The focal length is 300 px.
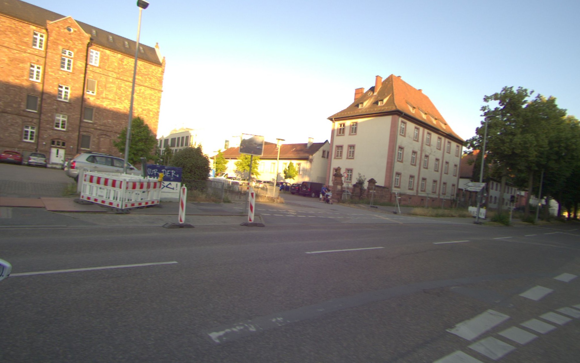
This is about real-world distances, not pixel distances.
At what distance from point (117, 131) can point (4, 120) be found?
12.3 m

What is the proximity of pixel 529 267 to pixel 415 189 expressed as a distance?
3635 cm

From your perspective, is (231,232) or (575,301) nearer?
(575,301)

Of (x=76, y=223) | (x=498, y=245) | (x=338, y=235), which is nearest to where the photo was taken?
(x=76, y=223)

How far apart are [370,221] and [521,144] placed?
62.3 ft

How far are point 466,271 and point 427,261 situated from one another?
2.94 ft

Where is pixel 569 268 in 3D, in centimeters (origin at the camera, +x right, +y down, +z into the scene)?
(828, 225, 887)

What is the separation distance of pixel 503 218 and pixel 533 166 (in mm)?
11312

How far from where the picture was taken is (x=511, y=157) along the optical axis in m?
28.5

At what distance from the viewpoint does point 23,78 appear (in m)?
37.6

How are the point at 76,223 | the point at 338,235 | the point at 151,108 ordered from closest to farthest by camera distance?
the point at 76,223 < the point at 338,235 < the point at 151,108

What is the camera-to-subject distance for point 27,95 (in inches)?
1504

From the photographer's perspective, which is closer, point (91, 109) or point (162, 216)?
point (162, 216)

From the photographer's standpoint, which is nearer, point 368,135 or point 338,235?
point 338,235

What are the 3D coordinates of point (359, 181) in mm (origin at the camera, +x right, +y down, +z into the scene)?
(7963, -854, 34655)

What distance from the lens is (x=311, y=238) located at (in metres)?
9.35

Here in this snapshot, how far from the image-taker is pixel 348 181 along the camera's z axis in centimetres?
4267

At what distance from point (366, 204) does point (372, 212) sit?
28.6ft

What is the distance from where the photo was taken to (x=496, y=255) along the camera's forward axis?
31.6 ft

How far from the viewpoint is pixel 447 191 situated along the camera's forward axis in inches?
1964

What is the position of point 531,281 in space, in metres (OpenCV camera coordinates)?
(5.28, 1.94, 6.55)

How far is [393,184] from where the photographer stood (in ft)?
127

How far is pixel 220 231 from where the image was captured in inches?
353
